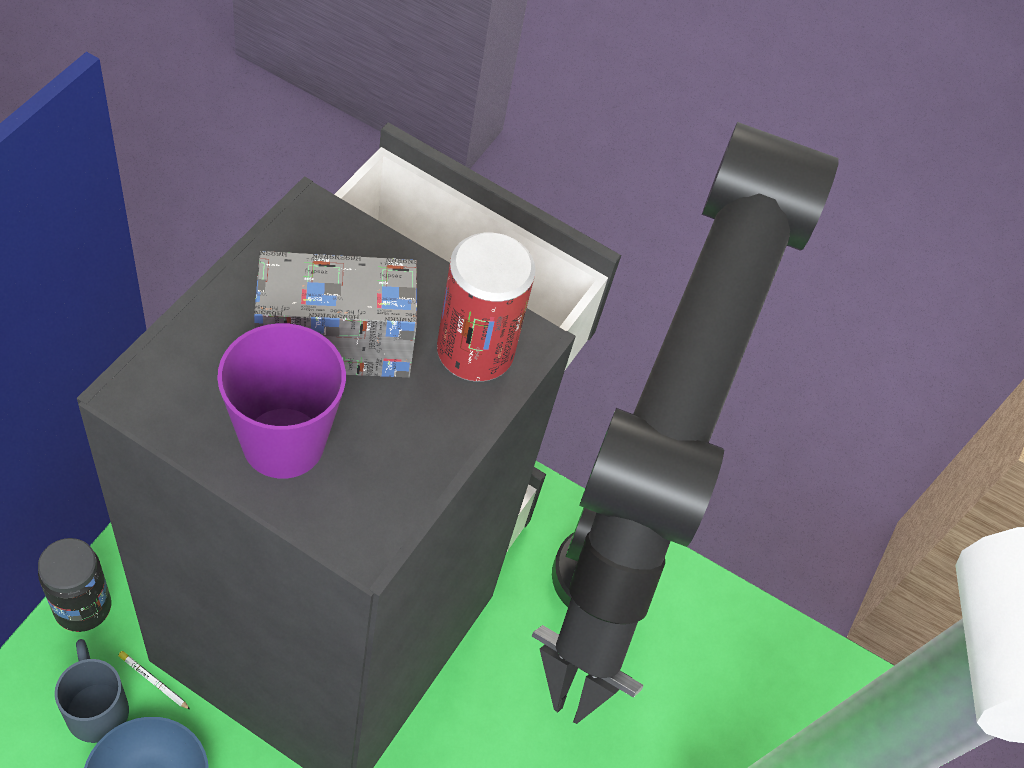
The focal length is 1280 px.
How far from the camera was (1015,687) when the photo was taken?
81.6cm

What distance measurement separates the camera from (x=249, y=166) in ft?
9.630

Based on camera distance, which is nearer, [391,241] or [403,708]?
[391,241]

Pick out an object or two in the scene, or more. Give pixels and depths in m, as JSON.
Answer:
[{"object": "cup", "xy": [282, 394], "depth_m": 1.007}, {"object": "can", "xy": [484, 305], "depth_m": 0.970}]

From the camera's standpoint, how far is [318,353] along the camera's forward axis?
0.961 m

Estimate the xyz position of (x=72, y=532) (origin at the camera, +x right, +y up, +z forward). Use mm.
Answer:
(-748, -253, 2173)

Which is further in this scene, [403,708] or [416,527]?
[403,708]

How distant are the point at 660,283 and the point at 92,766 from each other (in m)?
1.851

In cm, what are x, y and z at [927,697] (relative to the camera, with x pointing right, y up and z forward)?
(30.4, -23.0, 93.6)

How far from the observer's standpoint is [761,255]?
3.598 ft

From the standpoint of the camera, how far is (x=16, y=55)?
9.900 feet

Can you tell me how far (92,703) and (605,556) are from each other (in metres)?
0.697

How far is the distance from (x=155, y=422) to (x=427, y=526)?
0.229 m

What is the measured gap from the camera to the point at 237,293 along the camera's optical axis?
3.539 feet

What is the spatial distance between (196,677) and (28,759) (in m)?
0.202

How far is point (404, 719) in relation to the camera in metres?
1.460

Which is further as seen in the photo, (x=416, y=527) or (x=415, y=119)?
(x=415, y=119)

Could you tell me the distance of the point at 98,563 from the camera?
4.650 ft
